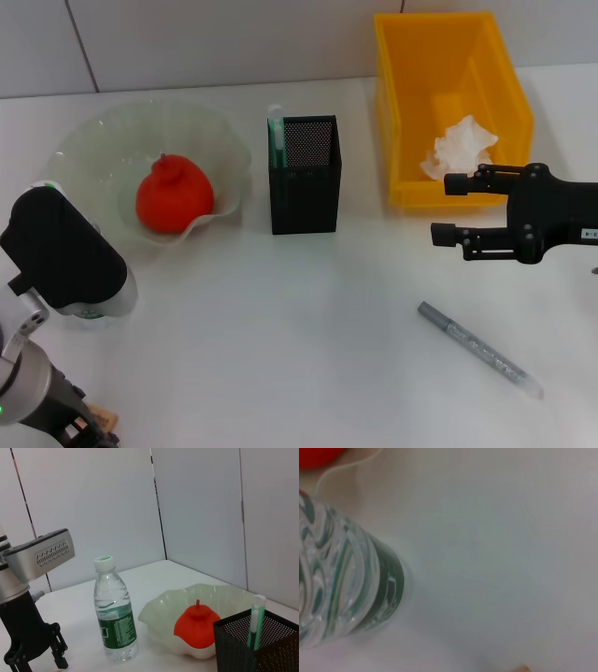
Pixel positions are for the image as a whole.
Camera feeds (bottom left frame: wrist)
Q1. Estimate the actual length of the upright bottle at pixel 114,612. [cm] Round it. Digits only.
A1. 18

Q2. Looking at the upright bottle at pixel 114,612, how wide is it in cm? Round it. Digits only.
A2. 6

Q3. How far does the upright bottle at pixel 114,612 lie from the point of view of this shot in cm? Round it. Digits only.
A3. 45

